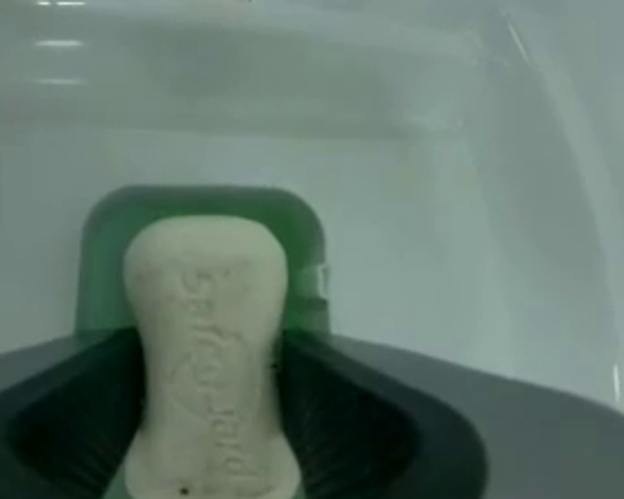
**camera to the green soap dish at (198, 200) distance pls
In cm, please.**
10.4 cm

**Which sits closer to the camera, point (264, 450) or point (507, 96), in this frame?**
point (264, 450)

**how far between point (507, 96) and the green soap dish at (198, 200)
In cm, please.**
16.0 cm

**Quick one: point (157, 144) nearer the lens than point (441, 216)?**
yes

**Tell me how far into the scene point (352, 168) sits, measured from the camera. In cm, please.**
14.5 cm

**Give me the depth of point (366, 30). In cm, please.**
14.4 cm

